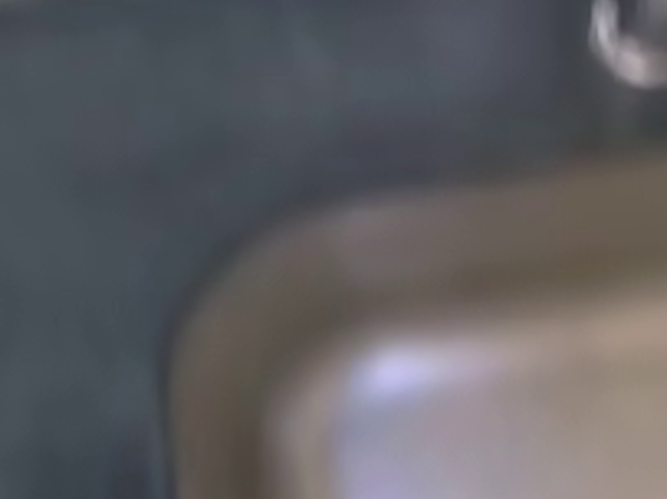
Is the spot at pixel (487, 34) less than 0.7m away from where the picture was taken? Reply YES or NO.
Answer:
YES
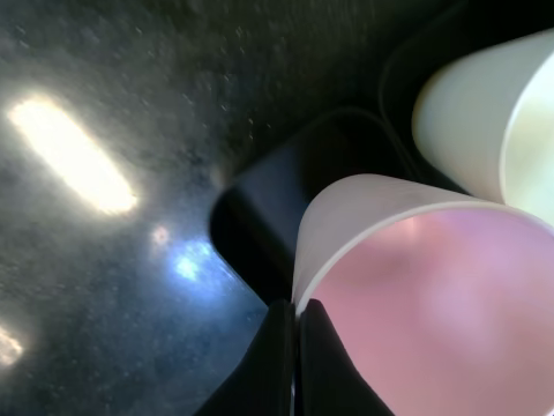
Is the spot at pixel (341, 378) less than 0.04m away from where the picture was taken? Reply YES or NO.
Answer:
NO
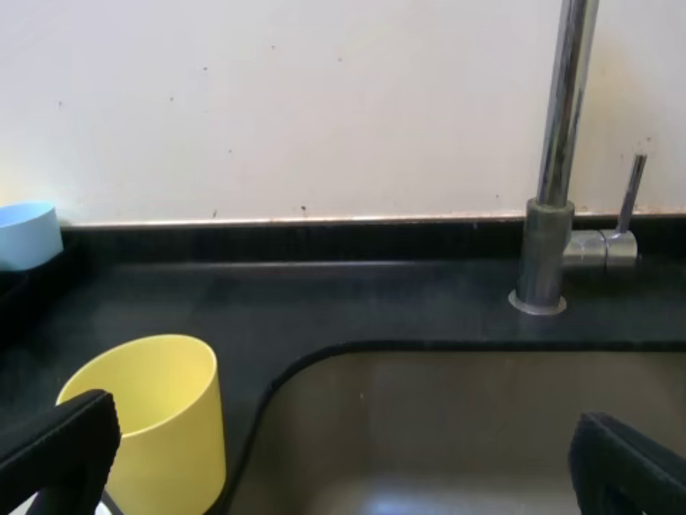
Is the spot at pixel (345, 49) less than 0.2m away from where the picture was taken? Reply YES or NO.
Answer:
NO
